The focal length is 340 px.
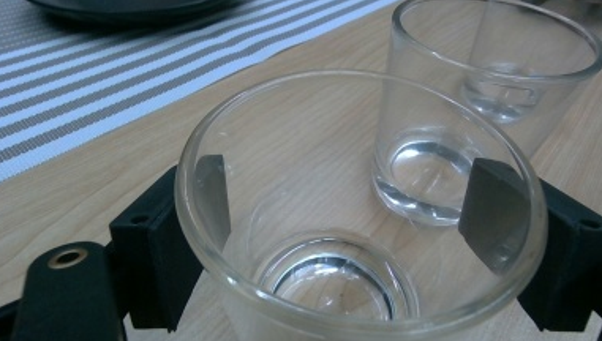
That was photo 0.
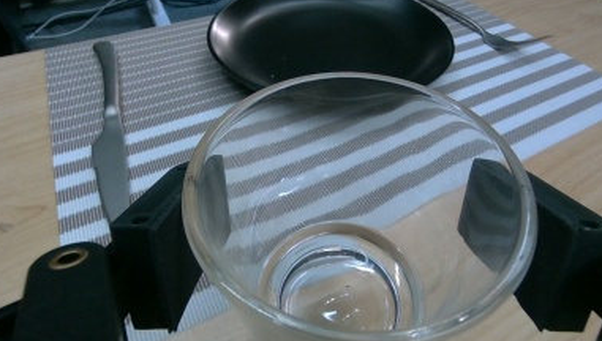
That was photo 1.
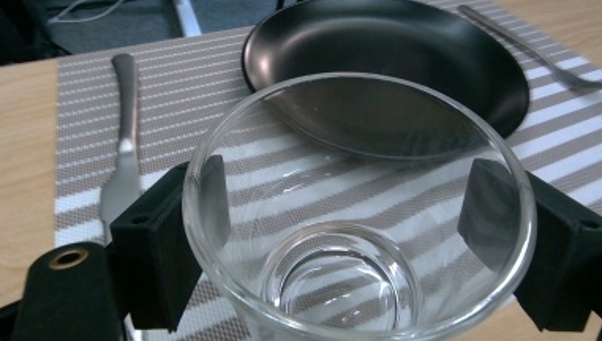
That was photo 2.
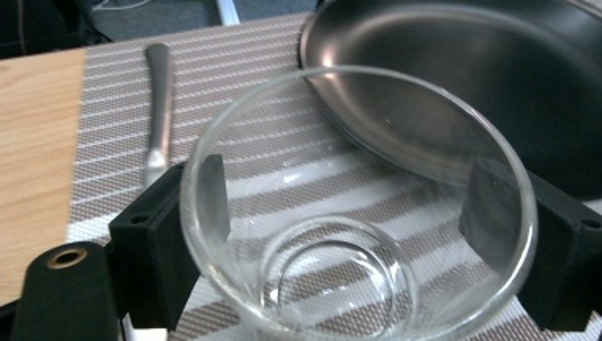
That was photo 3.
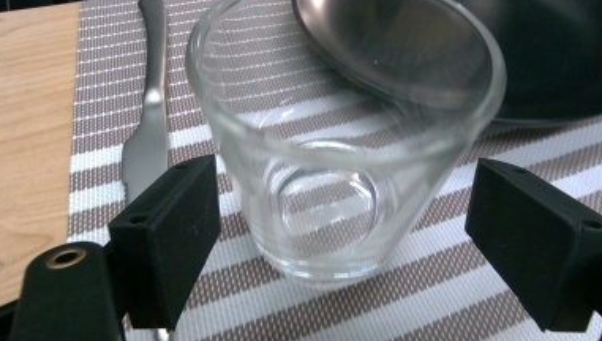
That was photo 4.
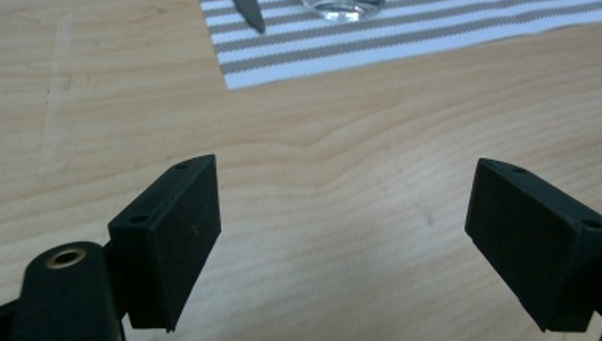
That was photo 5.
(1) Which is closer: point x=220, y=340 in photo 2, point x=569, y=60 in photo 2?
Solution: Point x=220, y=340 in photo 2.
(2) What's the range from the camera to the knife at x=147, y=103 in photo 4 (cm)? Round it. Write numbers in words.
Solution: Eighteen centimetres.
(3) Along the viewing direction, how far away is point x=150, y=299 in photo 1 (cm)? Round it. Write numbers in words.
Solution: Seven centimetres.
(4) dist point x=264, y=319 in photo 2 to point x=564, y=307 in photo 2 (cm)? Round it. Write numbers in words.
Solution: Six centimetres.
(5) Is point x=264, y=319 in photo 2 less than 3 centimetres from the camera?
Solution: No.
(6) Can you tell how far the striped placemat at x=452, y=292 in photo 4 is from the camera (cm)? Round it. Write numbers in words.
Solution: Thirteen centimetres.
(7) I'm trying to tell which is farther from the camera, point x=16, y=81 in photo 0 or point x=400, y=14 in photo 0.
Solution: Point x=16, y=81 in photo 0.
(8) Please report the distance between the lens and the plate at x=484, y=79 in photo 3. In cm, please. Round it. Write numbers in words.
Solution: Twenty-two centimetres.
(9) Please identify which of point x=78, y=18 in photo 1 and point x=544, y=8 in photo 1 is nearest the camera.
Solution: Point x=544, y=8 in photo 1.
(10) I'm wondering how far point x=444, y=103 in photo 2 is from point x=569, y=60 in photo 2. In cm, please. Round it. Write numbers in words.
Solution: Thirty-one centimetres.
